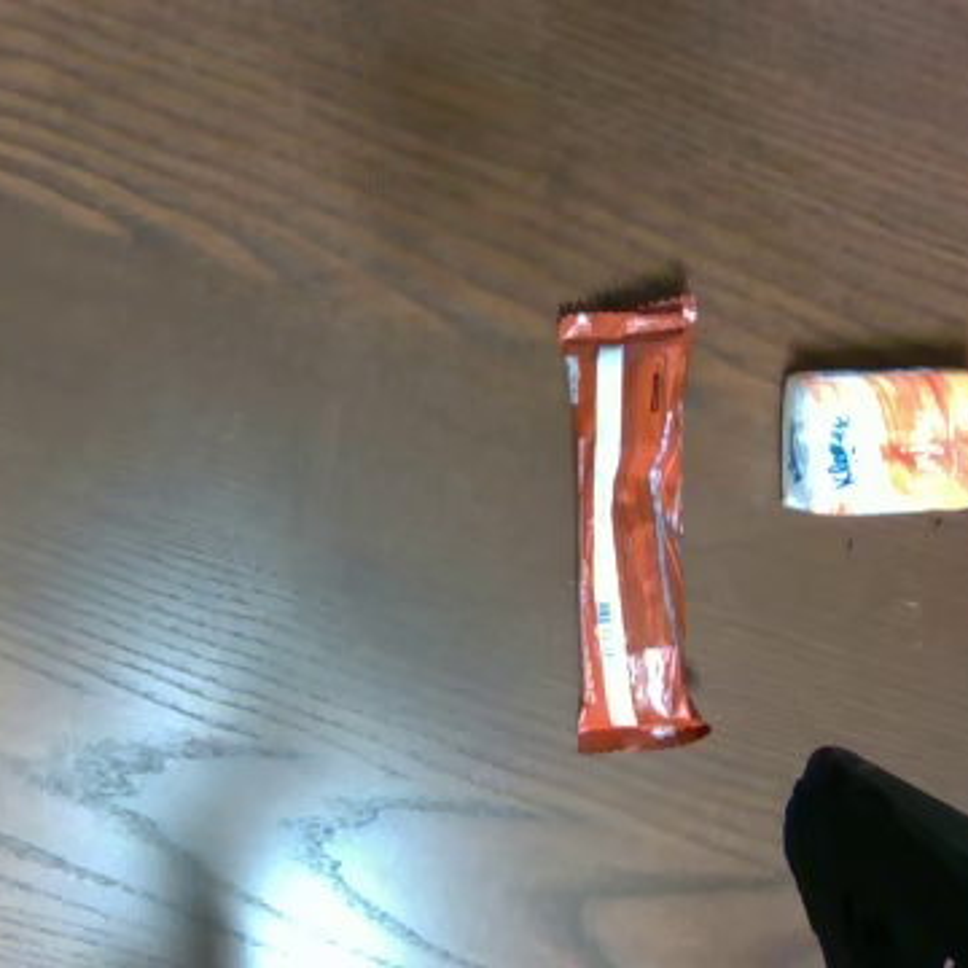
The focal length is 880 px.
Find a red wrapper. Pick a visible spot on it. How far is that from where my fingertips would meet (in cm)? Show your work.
Where the fingertips would meet: at (360, 794), depth ~ 9.5 cm
Red wrapper: at (627, 348), depth ~ 34.2 cm
Forward = object depth - fingertip depth = 34.2 - 9.5 = 24.7 cm
Right of the fingertips ~ 10.2 cm
Down from the fingertips ~ -8.8 cm
Distance = sqrt(forward**2 + right**2 + down**2) = sqrt(24.7**2 + 10.2**2 + (-8.8)**2) = 28.1 cm
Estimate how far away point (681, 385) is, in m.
0.351
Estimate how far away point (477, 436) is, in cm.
35.5
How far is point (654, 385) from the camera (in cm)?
34.3
